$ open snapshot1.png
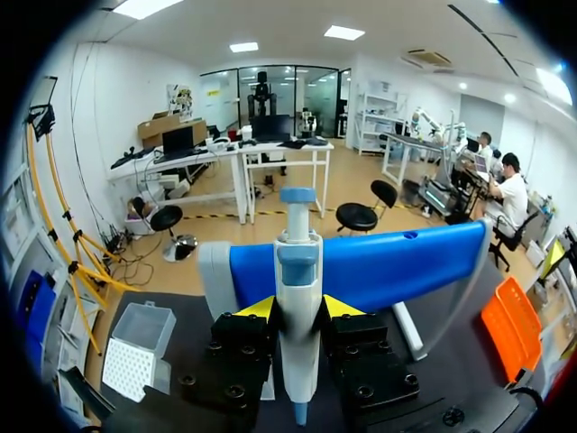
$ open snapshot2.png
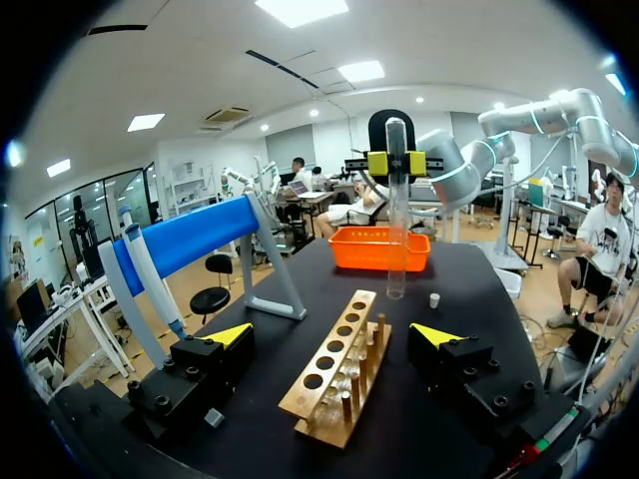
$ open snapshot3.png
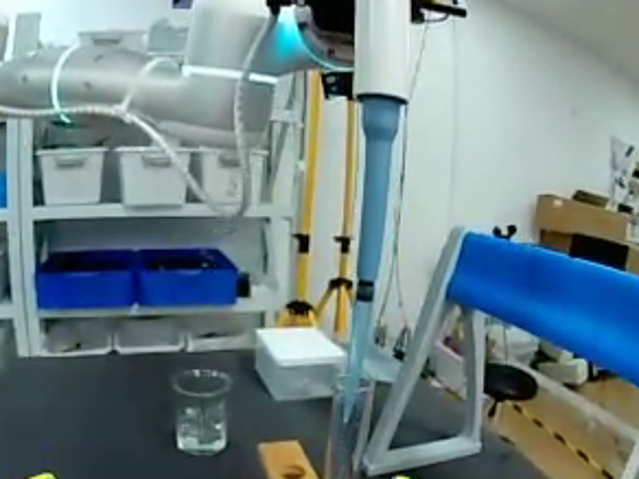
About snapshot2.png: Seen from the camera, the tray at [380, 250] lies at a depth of 0.6 m.
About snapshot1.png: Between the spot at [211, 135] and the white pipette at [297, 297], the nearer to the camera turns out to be the white pipette at [297, 297].
